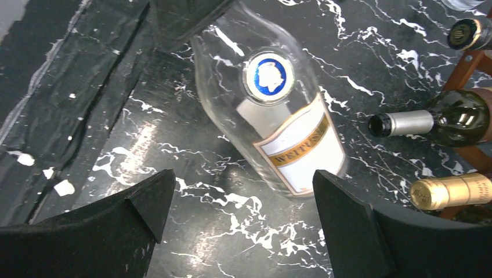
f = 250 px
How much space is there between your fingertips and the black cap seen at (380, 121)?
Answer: 21.2 cm
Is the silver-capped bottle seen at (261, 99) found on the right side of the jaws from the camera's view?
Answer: Yes
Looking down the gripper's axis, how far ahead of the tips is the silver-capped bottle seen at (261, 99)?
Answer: 4.2 cm
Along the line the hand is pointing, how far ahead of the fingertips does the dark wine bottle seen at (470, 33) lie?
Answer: 14.3 cm
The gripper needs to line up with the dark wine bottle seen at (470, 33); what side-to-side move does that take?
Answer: Right by 21.4 cm
